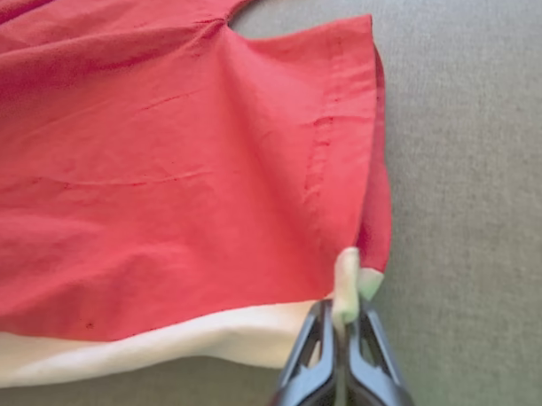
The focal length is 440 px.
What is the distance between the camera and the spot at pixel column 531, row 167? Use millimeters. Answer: Roughly 169 millimeters
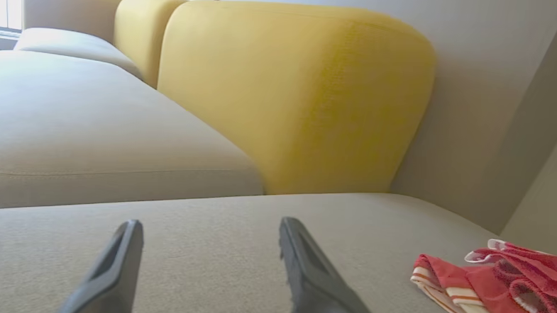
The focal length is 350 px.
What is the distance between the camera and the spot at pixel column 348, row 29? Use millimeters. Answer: Roughly 719 millimeters
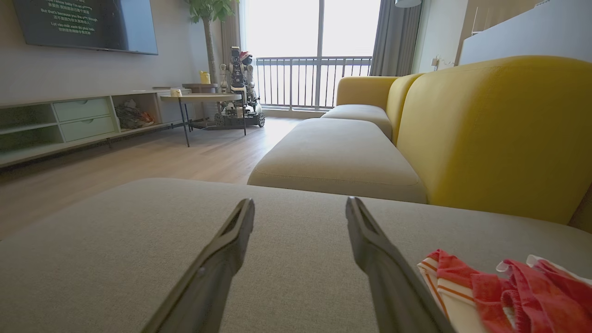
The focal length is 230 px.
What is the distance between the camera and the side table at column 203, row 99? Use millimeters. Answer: Roughly 2141 millimeters
